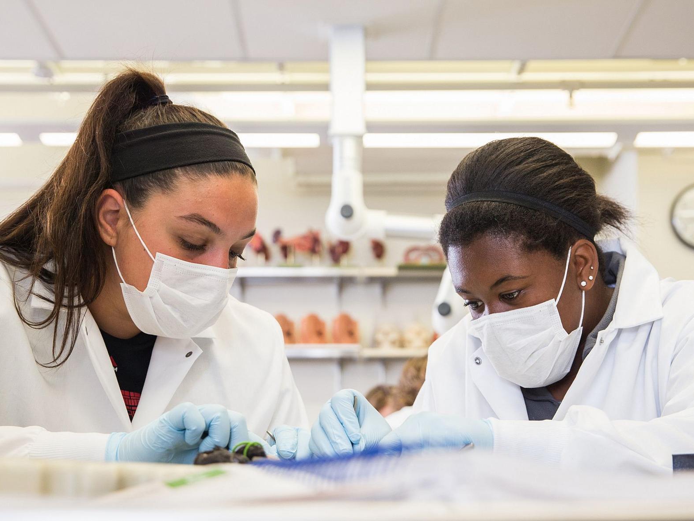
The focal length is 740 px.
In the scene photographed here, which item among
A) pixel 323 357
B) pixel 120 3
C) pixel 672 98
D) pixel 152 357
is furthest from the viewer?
pixel 323 357

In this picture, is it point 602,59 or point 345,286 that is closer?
point 602,59

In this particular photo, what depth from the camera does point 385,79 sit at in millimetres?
5707

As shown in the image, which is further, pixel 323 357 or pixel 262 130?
pixel 323 357

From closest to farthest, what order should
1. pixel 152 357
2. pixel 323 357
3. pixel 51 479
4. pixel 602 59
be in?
pixel 51 479 → pixel 152 357 → pixel 602 59 → pixel 323 357

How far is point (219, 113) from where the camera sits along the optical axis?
15.0ft

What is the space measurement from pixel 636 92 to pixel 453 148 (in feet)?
5.86

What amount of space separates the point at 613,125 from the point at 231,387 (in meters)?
2.89

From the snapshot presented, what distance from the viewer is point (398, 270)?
611cm

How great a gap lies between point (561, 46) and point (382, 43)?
38.6 inches

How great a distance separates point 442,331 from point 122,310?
6.83 ft

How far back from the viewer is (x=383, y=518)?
1.49ft

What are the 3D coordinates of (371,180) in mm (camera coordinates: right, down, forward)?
(218, -701, 6539)

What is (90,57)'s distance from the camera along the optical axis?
4110 millimetres

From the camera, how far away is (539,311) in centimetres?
164

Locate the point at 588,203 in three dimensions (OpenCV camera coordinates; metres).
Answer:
(0.56, -0.13, 1.72)

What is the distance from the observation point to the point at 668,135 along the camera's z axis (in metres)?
4.04

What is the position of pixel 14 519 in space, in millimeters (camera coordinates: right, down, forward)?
(-207, 161, 462)

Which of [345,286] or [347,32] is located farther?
[345,286]

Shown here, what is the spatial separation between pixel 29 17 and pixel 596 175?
16.2ft

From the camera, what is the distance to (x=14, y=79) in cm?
590

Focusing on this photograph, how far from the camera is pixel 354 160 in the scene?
3.81 metres

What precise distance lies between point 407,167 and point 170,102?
187 inches
